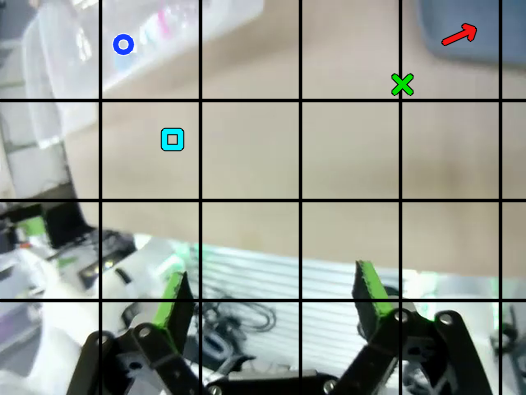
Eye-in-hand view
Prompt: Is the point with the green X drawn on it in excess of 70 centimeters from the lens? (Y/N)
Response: N

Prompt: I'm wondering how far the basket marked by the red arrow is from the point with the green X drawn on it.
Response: 12.3 centimeters

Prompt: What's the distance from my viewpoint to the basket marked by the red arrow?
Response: 24.7 centimeters

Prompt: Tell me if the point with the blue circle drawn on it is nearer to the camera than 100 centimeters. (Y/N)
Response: Y

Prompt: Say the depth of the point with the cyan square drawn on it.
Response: 52.2 centimeters

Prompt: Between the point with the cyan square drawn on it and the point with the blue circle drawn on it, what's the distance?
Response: 23.6 centimeters

